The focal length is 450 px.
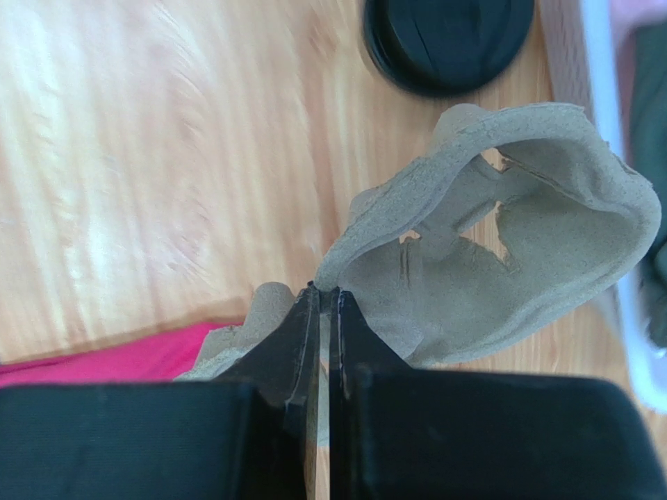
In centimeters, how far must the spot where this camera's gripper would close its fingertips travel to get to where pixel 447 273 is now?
6.0

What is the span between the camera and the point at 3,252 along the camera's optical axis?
0.314 metres

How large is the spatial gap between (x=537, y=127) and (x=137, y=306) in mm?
312

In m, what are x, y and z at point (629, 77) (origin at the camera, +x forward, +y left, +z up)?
(0.243, -0.160, 0.093)

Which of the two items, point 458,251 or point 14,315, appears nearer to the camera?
point 458,251

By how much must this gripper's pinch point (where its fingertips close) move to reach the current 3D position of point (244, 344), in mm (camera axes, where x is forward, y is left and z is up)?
(8, 27, -17)

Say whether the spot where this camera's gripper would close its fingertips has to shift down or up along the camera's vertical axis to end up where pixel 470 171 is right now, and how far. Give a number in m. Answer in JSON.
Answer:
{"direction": "up", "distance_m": 0.044}

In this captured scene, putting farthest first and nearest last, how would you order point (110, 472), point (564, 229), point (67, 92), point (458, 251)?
point (67, 92), point (458, 251), point (564, 229), point (110, 472)

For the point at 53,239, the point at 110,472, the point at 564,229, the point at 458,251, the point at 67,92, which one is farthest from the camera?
the point at 53,239

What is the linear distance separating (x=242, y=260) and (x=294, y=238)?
4.3 centimetres

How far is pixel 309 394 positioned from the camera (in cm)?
7.5

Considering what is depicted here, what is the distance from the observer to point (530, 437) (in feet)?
0.104

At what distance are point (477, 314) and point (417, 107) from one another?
19.8 centimetres

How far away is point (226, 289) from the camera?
0.345 metres

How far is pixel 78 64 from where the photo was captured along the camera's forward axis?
0.288m

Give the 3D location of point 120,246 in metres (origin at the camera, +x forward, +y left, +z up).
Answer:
(0.325, 0.157, 0.002)

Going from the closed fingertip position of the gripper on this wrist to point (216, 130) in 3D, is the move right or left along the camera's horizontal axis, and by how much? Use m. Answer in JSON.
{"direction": "left", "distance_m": 0.078}

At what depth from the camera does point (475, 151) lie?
116 millimetres

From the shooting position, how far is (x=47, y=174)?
0.304 m

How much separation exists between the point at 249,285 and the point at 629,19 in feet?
0.939

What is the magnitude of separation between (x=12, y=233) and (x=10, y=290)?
0.044 m

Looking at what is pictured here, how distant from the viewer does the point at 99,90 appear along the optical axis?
29.4 cm

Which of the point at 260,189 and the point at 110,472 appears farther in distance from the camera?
the point at 260,189

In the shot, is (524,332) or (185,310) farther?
(185,310)

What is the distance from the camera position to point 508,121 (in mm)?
111

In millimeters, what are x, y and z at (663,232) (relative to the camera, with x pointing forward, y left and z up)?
(237, -173, 9)

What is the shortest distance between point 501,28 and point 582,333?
293 mm
